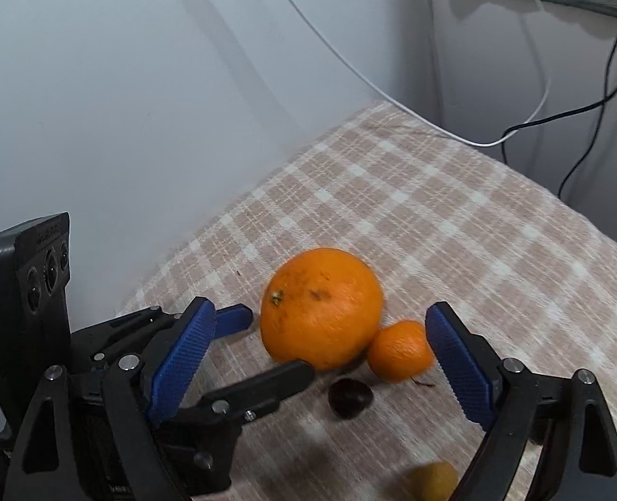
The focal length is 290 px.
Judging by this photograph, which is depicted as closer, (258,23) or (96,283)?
(258,23)

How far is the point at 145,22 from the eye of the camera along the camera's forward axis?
0.14 m

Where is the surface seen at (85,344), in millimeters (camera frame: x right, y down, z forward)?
(-129, 58, 127)

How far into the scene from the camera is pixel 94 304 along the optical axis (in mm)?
245

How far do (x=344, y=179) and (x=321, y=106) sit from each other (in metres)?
0.09

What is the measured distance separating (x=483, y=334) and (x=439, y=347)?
0.07 m

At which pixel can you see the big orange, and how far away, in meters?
[323, 306], 0.132 meters

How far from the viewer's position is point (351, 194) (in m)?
0.23

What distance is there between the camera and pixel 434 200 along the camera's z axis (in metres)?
0.20

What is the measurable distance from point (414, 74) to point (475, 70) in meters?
0.09

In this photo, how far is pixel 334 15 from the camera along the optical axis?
0.701 ft

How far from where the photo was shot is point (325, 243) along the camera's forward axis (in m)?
0.22

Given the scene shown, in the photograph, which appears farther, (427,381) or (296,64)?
(296,64)

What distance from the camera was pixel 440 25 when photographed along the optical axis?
10.28 inches

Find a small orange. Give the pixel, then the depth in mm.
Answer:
(399, 350), 133 mm

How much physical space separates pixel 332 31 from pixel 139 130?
0.20 m

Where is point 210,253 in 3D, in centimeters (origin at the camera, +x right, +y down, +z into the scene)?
(-8.7, 0.4, 25.0)

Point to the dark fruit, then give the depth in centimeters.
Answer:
(350, 398), 14.1 centimeters

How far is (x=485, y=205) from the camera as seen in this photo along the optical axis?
0.18m

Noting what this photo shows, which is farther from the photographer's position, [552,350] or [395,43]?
[395,43]

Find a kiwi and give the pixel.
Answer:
(435, 483)
